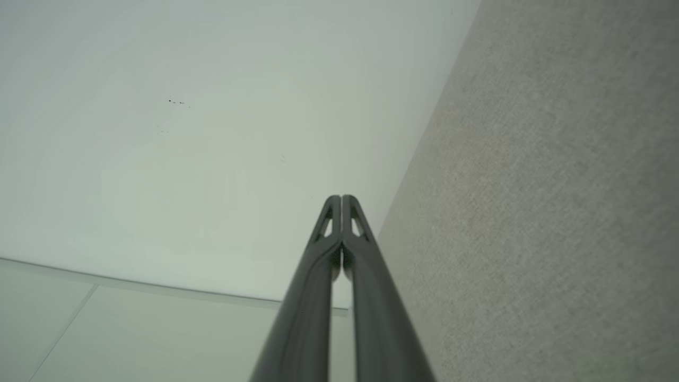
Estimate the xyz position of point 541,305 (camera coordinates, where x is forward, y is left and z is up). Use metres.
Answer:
(0.150, -0.121, -0.069)

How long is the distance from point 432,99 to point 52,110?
2.765 feet

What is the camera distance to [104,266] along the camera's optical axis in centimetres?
86.8

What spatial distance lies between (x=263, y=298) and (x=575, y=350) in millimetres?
1023

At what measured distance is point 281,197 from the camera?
0.72 m

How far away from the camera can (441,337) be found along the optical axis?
23.2cm

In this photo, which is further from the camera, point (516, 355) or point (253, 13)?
point (253, 13)

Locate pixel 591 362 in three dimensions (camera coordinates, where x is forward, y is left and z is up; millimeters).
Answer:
(121, -126, -86)

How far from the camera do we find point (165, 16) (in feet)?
1.56

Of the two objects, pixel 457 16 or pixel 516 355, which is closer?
pixel 516 355

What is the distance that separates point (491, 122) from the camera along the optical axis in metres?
0.22

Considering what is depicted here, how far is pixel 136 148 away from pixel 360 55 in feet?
1.94

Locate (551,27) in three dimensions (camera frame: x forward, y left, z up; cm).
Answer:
(17.2, -14.8, 11.1)

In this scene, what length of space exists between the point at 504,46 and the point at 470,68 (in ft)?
0.16

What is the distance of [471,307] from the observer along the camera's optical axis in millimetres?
203

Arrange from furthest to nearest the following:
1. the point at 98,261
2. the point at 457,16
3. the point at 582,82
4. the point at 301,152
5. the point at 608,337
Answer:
the point at 98,261
the point at 301,152
the point at 457,16
the point at 582,82
the point at 608,337

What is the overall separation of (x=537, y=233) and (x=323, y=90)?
0.49 meters

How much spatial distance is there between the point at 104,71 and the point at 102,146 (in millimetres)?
195

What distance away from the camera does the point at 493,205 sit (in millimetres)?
198

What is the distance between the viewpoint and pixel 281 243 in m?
0.83

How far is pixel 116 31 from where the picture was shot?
49.1 cm

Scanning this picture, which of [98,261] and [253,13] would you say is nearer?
[253,13]

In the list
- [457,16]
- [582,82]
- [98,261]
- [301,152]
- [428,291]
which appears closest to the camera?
[582,82]
